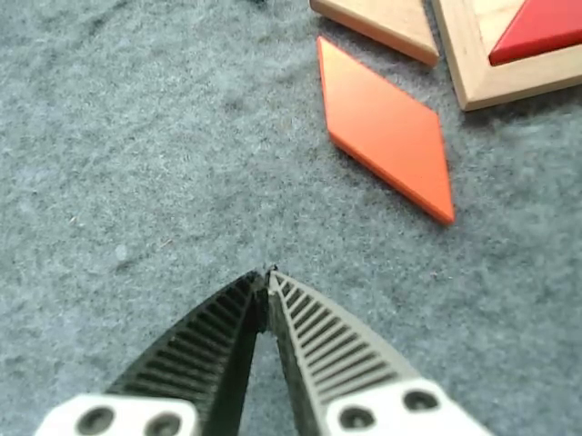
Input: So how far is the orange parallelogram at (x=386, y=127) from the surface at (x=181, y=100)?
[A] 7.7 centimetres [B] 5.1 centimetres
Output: A
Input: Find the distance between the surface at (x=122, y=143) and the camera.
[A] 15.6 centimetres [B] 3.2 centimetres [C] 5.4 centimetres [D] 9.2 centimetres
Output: A
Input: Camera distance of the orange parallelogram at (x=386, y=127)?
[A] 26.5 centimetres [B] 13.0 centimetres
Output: B
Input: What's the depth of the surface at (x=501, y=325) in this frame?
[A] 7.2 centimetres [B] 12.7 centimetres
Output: B
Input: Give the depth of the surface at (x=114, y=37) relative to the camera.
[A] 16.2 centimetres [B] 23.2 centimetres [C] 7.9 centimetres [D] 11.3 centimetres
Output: A
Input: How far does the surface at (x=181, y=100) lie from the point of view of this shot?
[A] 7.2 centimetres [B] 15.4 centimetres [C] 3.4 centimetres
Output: B
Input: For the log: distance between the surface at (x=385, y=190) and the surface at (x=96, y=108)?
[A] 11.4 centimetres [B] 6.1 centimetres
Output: A
